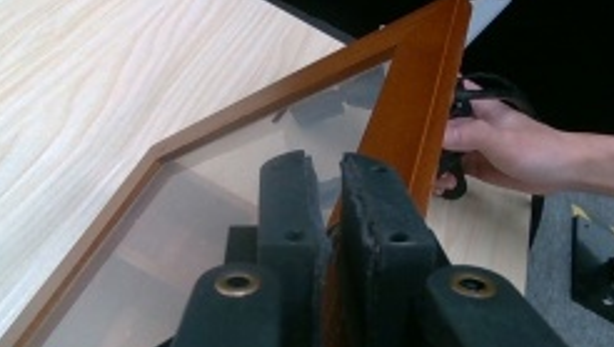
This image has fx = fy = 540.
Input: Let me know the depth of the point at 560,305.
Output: 146.7 cm
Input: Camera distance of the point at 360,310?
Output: 8.5 cm
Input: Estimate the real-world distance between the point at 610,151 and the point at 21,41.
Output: 44.3 cm
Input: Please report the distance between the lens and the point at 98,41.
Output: 42.9 cm
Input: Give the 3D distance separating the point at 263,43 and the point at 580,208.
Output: 154.0 cm
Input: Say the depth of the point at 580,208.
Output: 174.1 cm
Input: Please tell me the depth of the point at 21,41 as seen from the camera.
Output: 39.8 cm
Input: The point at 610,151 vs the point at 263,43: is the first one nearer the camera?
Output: yes
